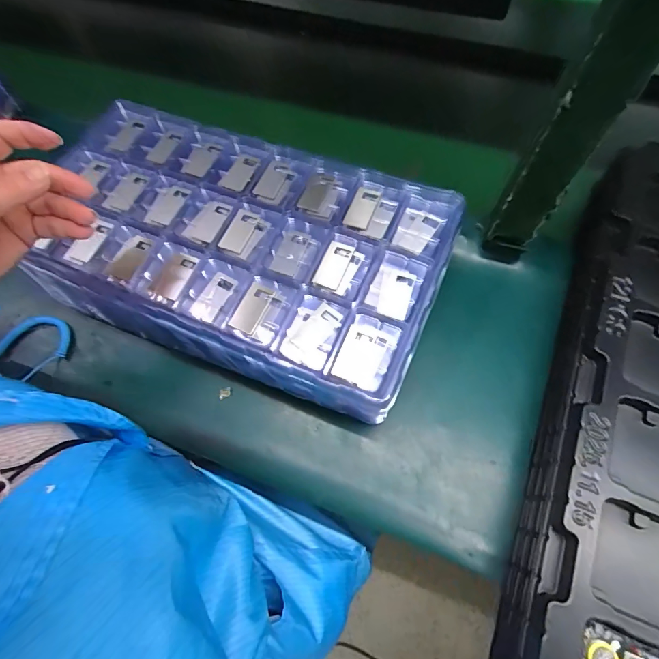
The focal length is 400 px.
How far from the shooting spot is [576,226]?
468 millimetres

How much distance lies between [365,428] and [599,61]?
337mm

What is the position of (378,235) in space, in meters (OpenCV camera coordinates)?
(0.044, -0.084, 0.359)

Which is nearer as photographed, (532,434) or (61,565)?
(61,565)

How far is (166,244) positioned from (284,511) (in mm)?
344

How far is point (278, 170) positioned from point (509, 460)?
36.0 centimetres

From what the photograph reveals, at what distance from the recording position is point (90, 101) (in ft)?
2.048

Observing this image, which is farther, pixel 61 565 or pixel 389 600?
pixel 389 600

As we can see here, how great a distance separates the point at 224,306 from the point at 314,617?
34.4 centimetres

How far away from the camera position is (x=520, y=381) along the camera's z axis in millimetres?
422

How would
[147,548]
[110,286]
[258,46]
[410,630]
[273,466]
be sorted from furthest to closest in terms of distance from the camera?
1. [410,630]
2. [258,46]
3. [273,466]
4. [110,286]
5. [147,548]

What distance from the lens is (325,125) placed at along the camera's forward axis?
619 mm

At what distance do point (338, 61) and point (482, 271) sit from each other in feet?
1.542

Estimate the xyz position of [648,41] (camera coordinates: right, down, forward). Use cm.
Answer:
(19.3, -17.4, 24.3)

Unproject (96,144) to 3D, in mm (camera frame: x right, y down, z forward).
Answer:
(-241, -191, 416)

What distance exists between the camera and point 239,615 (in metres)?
0.327

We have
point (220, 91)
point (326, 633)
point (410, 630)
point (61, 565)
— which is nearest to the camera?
point (61, 565)

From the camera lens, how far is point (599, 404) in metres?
0.329

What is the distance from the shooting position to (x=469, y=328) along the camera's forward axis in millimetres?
458

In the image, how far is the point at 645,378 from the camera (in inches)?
13.64

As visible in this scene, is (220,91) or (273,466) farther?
(220,91)

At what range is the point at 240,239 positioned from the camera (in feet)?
1.183

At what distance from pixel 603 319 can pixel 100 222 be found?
462 mm
